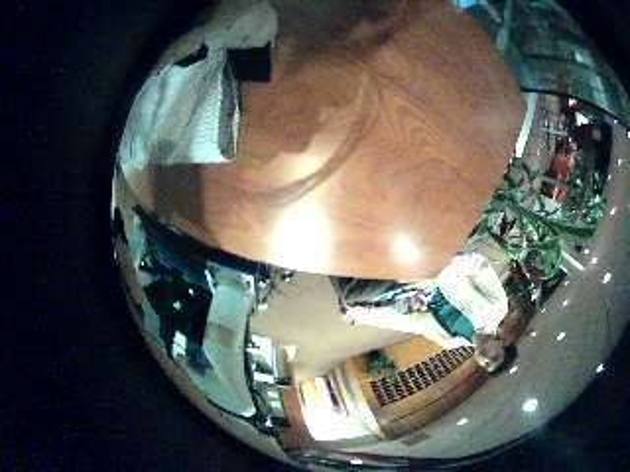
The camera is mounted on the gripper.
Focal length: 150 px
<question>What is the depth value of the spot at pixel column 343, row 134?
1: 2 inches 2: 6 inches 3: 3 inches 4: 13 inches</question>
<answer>2: 6 inches</answer>
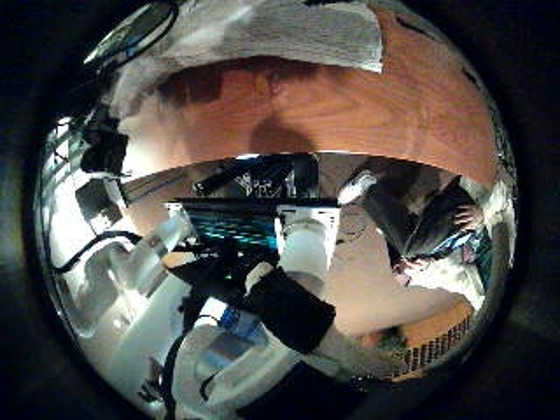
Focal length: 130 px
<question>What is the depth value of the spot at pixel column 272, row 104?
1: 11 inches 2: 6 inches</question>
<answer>2: 6 inches</answer>
